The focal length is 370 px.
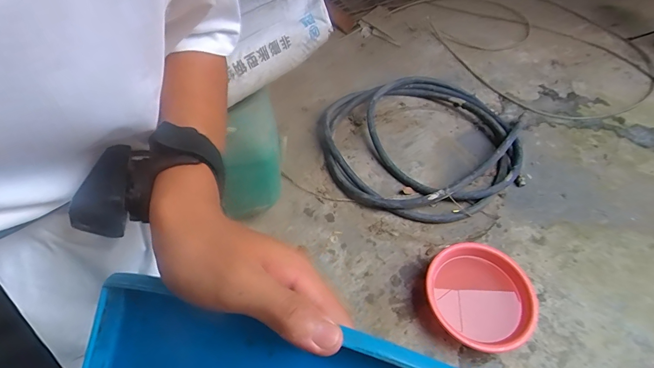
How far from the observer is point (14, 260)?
0.866 feet

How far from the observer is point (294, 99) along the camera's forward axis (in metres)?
1.758

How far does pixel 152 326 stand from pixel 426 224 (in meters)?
1.348

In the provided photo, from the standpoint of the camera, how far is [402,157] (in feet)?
5.451

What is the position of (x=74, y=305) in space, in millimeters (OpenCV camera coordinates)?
(-205, 98, 298)

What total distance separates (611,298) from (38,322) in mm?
1704

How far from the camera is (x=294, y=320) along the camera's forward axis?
0.554ft

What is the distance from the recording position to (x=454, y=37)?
226.1 cm

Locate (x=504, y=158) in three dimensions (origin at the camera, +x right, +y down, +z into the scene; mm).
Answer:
(812, -117, 1684)

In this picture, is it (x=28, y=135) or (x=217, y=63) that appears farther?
(x=217, y=63)

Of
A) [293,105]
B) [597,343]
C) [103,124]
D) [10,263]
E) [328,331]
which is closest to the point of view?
[328,331]

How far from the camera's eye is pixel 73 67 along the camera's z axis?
18.0cm

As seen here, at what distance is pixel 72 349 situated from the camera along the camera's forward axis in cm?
31.1

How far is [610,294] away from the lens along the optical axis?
1375mm

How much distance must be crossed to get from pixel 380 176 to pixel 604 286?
946 mm

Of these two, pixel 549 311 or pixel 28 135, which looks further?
pixel 549 311

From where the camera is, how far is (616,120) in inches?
84.78

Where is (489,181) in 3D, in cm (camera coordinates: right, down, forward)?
(71.8, -1.1, 162.2)

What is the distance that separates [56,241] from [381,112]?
164.4 centimetres

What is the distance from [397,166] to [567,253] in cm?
75.7

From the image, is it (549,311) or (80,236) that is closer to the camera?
(80,236)

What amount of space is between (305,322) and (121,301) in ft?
0.504

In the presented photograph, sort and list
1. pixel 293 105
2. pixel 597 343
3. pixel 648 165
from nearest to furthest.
pixel 597 343
pixel 293 105
pixel 648 165
